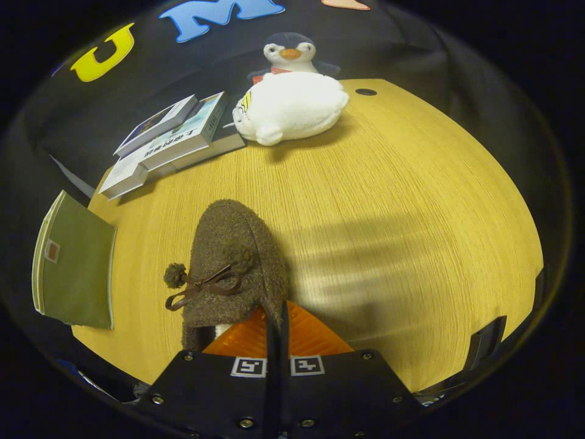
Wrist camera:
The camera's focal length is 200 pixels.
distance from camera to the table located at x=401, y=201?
222 millimeters
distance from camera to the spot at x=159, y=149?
304 millimeters
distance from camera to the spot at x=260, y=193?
275 millimeters
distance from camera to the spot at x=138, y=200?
350 millimeters
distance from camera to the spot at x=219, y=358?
63 millimeters
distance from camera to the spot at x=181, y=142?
294 millimeters
